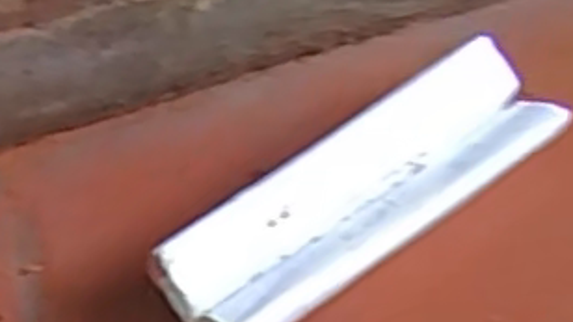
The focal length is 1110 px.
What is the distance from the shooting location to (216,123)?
0.627 meters

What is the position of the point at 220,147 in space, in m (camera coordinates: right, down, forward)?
(-0.037, -0.007, 0.622)

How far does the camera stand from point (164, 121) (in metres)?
0.616

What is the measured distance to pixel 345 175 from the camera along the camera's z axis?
0.544 meters

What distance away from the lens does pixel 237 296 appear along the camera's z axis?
0.504 m

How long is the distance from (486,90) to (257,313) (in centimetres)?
18.5

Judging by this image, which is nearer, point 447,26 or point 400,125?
point 400,125

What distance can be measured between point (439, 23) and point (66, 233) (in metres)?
0.263

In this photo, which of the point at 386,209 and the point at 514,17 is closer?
the point at 386,209

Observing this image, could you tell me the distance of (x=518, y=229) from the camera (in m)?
0.566

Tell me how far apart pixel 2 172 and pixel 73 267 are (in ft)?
0.234

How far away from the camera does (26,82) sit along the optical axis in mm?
570

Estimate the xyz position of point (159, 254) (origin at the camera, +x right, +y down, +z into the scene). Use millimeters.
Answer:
(-58, 42, 501)

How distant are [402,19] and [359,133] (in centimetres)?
13.5

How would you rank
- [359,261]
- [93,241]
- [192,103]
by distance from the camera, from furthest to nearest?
[192,103] → [93,241] → [359,261]

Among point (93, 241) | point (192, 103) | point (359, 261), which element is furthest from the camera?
point (192, 103)

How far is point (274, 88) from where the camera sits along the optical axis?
64.2 cm

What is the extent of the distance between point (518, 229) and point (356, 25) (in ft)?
0.521

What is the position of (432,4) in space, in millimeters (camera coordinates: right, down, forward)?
(86, -93, 665)

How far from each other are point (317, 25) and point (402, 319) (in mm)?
191

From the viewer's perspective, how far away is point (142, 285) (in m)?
0.538

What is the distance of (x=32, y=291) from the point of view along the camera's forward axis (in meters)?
0.540

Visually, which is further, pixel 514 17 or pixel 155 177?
pixel 514 17
